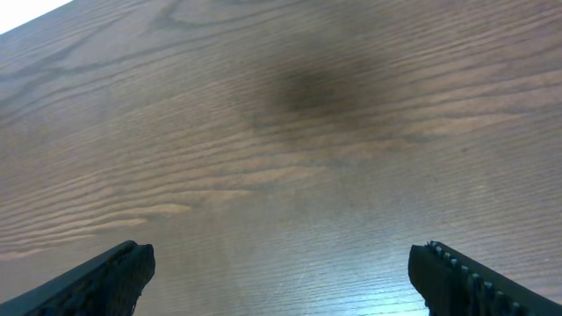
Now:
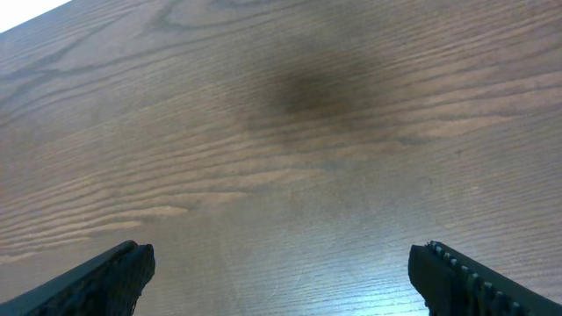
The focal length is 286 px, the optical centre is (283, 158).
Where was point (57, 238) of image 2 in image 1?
[63, 235]
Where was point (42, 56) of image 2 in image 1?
[48, 54]
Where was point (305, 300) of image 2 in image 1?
[309, 298]
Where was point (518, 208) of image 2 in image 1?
[525, 207]
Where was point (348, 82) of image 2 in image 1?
[353, 79]
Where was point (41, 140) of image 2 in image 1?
[47, 138]
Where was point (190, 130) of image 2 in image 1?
[194, 128]
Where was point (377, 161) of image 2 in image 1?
[382, 159]
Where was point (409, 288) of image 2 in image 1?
[412, 287]
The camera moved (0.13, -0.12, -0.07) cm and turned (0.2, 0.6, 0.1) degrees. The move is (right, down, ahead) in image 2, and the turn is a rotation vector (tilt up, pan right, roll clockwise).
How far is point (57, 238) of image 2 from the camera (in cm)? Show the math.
Match in image 1: (63, 235)
Lens distortion: small
Without the rotation = (63, 235) rotated by (-0.2, -0.6, -0.1) degrees = (58, 237)
Shift in x = 58 - 57 = 1 px, too small to triangulate
Estimated depth: about 35.6 cm
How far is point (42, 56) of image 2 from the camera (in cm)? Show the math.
Match in image 1: (48, 54)
Lens distortion: small
Without the rotation = (48, 54) rotated by (-0.2, -0.6, -0.1) degrees = (43, 55)
Shift in x = 43 - 42 = 1 px, too small to triangulate
Estimated depth: about 41.3 cm
